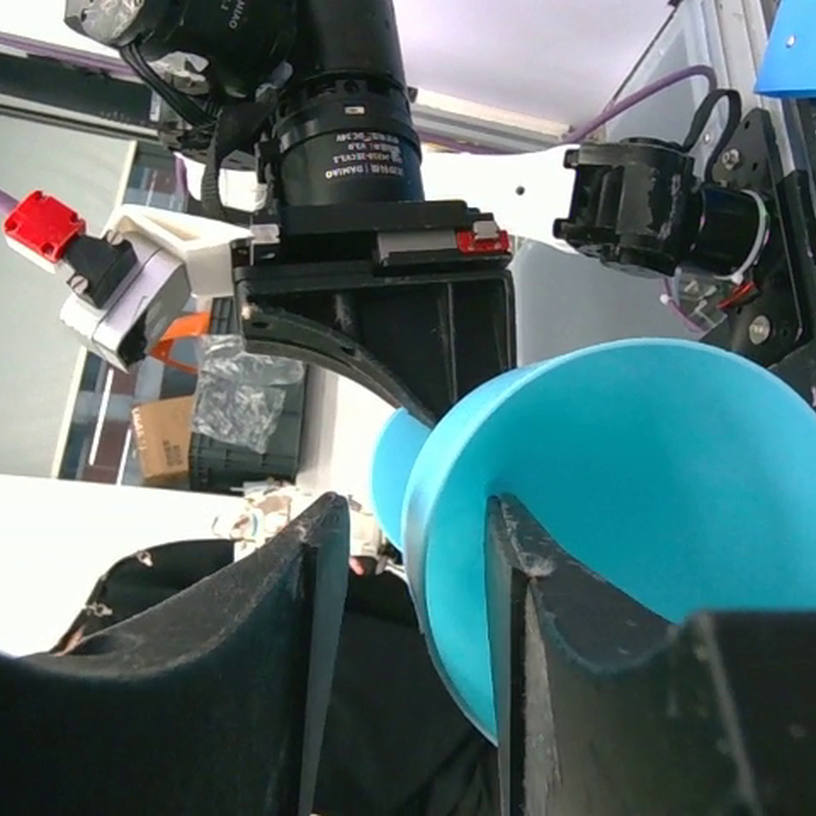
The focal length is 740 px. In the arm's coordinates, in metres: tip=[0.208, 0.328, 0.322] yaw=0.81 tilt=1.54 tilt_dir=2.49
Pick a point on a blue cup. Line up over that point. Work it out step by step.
Blue cup: at (663, 451)
Where the gripper would land: (596, 526)
Error right in the image ≈ 0.016 m
Error up in the image ≈ 0.011 m
Image right, in the arm's axes = (cos(yaw), sin(yaw)) = (cos(0.81), sin(0.81)) = (0.689, 0.724)
Image up, in the arm's axes = (-sin(yaw), cos(yaw)) = (-0.724, 0.689)
Move = error right × image right + error up × image up = 0.016 × (0.689, 0.724) + 0.011 × (-0.724, 0.689) = (0.003, 0.019) m
New position = tip + move = (0.208, 0.328) + (0.003, 0.019) = (0.211, 0.347) m
Length of the move = √(0.003² + 0.019²) = 0.019 m
Lined up before moving (within 0.02 m)? 0.019 < 0.02, so yes
